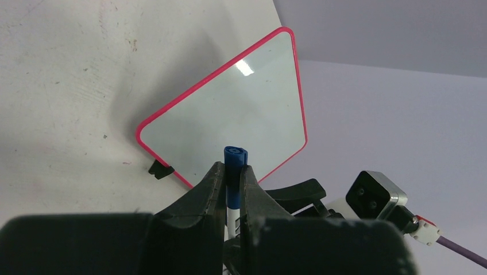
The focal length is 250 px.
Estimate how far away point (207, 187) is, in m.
0.102
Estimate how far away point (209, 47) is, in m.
0.471
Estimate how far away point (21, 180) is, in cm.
25.2
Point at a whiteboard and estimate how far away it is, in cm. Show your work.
Pixel: (239, 110)
Edges: (174, 169), (300, 83)
Apparent span = √((300 - 174)² + (169 - 83)²) = 153 px
Actual span ≈ 27.1 cm
Depth = focal length · actual span / apparent span = 250 · 27.1 / 153 = 44.3 cm
